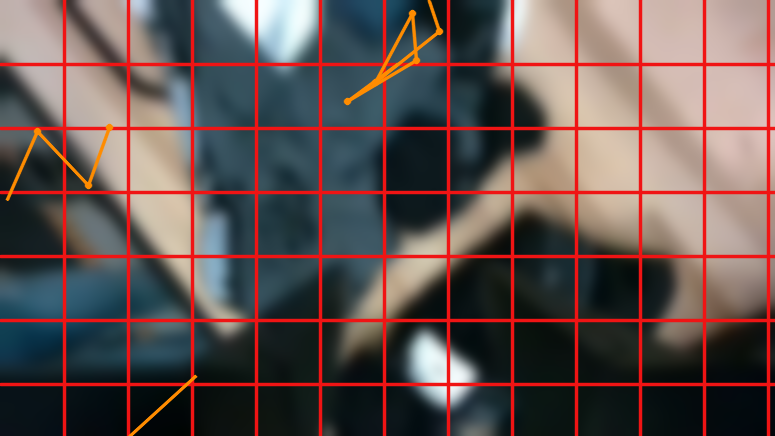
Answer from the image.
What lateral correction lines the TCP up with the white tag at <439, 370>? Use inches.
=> Right 1.0 inches.
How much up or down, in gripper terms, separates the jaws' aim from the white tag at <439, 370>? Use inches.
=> Down 5.1 inches.
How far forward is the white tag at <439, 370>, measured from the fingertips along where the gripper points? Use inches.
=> About 4.3 inches.
